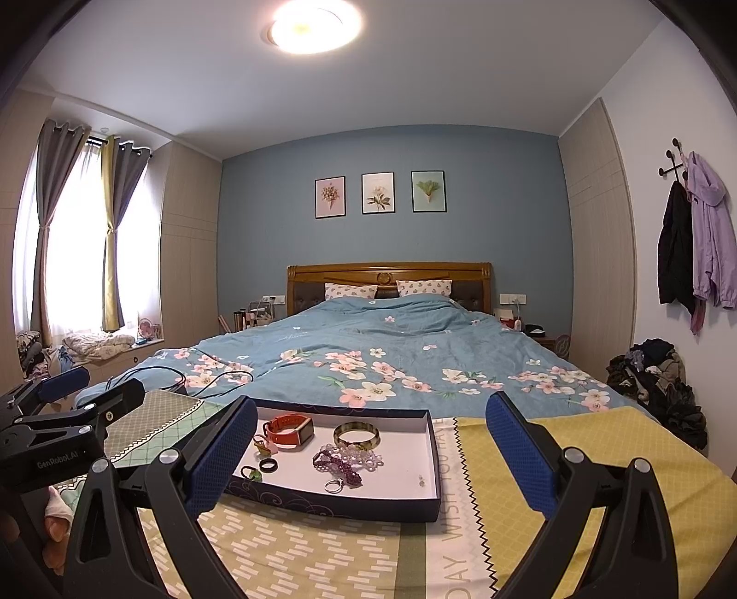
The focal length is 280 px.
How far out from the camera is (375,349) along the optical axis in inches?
43.02

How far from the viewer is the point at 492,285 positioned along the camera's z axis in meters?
2.308

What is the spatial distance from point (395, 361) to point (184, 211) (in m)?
2.568

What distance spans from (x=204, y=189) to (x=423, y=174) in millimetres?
2262

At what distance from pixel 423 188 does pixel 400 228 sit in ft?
1.415

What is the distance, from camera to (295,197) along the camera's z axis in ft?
8.319

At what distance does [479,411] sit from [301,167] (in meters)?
2.738

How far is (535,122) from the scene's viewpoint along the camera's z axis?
71.59 inches

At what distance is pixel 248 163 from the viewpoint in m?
2.588

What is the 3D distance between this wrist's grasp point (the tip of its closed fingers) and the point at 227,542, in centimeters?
20.4

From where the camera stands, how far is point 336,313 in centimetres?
202.5

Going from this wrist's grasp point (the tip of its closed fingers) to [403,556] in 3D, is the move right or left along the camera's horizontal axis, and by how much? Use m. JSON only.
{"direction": "right", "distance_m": 0.026}

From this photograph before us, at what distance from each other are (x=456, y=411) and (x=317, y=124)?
106.33 inches

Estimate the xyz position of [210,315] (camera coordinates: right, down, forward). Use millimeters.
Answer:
(-1726, -40, 2712)

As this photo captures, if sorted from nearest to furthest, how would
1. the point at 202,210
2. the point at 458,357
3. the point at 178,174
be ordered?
1. the point at 458,357
2. the point at 178,174
3. the point at 202,210

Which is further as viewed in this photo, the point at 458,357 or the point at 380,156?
the point at 380,156

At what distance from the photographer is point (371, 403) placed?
61.6 cm

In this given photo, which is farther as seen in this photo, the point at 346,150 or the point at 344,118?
the point at 346,150

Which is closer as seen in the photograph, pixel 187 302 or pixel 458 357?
pixel 458 357

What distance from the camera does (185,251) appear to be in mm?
2292

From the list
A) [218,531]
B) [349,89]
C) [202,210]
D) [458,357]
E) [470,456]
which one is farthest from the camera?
[202,210]

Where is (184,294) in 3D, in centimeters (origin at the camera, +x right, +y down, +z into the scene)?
(-180.3, -24.3, 232.5)

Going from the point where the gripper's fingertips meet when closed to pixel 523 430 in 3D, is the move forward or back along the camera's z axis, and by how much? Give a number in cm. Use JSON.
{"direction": "back", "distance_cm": 4.9}

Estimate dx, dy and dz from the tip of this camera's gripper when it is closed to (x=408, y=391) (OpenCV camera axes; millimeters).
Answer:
(95, 146, 564)

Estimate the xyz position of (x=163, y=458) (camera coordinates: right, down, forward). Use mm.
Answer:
(-59, 40, 58)

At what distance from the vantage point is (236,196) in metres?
2.660

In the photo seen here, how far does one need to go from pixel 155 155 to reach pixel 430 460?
330.2 centimetres
